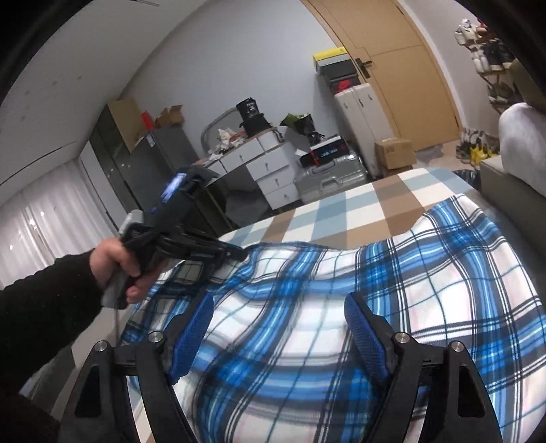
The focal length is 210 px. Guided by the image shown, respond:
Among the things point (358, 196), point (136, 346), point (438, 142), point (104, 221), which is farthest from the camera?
point (104, 221)

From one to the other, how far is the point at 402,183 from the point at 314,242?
0.713 feet

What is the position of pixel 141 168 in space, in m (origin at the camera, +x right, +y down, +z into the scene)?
(-1.435, -0.683, 1.765)

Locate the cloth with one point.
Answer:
(324, 307)

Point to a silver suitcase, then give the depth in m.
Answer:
(327, 177), 1.303 m

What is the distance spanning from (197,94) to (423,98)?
2210 millimetres

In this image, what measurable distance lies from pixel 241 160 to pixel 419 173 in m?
1.458

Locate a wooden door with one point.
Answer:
[402, 68]

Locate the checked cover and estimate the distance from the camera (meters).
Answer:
[358, 204], 0.381 meters

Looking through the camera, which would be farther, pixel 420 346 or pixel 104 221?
pixel 104 221

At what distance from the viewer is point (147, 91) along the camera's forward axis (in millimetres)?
1699

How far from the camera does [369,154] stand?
130.7 centimetres

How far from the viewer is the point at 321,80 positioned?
4.757 feet

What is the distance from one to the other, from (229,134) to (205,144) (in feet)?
1.230

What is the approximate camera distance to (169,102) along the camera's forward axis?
1.771 meters

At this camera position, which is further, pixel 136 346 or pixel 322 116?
pixel 322 116

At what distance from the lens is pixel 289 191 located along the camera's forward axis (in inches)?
65.42

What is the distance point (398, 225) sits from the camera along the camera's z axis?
0.265 meters

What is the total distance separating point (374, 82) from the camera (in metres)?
1.332

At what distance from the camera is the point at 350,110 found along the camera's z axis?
117.5 centimetres

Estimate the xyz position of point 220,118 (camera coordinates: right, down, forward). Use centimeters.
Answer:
(-57.2, -113.8, 177.8)

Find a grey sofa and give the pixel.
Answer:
(518,164)
